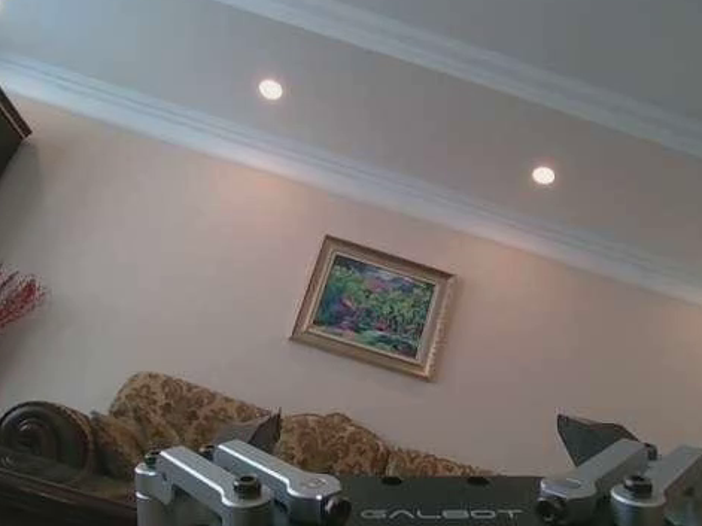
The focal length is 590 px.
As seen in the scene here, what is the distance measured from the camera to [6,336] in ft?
9.955

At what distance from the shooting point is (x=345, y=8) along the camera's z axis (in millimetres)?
2695

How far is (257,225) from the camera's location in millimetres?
3397

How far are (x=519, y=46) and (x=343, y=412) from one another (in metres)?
1.959

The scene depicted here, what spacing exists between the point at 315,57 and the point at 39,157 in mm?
1725

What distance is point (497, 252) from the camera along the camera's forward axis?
346.7cm

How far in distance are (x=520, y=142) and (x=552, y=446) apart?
1591 millimetres

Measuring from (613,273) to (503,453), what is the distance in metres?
1.335

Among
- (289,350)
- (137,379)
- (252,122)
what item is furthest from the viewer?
(252,122)

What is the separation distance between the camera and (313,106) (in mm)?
3230

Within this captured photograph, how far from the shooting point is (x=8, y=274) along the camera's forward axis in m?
3.156

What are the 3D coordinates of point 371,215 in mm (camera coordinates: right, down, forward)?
(130, -280, 3488)

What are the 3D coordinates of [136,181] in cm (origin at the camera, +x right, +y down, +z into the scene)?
(-121.6, -46.4, 343.7)

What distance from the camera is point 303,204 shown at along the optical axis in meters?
3.475

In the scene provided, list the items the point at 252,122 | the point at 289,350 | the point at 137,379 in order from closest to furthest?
1. the point at 137,379
2. the point at 289,350
3. the point at 252,122

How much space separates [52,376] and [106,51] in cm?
176.6

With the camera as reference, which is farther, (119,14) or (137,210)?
(137,210)

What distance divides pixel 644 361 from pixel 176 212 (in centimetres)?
283.3

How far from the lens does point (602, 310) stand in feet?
11.085

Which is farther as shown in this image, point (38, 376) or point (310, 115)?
point (310, 115)

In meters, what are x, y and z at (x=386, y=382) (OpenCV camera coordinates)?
(0.195, 0.642, 3.106)

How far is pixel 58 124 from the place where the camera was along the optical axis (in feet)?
11.591

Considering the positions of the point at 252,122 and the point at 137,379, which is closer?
the point at 137,379
